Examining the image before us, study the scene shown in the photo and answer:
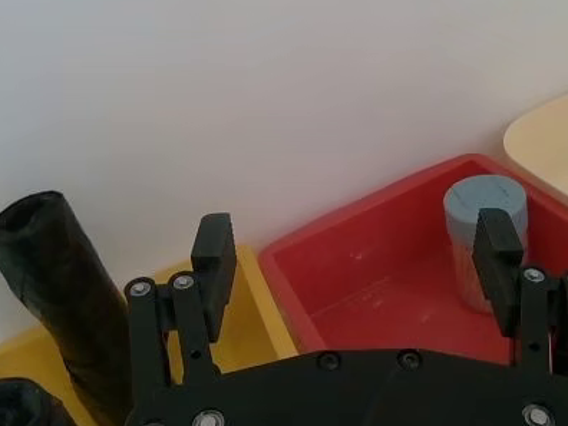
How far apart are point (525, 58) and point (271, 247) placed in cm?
23.6

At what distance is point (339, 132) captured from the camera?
384 mm

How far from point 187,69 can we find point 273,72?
0.053 meters

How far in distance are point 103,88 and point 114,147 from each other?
0.115 ft

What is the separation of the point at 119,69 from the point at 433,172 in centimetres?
22.1

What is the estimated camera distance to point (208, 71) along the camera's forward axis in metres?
0.338

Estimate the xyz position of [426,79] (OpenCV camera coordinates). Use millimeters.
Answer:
(101, -94, 388)

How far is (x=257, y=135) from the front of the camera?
365 mm

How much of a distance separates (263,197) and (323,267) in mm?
64

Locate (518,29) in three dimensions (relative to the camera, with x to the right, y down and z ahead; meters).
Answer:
(0.172, -0.135, 0.392)

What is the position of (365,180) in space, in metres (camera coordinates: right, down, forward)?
(0.059, -0.024, 0.407)

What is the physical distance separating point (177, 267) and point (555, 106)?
30.7 cm

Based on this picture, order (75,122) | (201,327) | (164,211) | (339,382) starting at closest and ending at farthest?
(339,382) → (201,327) → (75,122) → (164,211)

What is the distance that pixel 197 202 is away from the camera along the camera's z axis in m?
0.371

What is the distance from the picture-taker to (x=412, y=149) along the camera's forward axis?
40.9 centimetres

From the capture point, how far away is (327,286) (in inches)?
15.74

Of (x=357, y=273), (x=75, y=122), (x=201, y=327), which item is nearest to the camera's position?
(x=201, y=327)

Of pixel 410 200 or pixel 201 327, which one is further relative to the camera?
pixel 410 200

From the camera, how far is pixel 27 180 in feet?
1.084

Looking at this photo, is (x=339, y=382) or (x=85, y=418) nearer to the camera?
(x=339, y=382)

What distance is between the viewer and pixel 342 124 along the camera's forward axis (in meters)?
0.382

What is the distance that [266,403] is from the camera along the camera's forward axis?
116mm

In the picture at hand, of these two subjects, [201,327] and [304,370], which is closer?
[304,370]
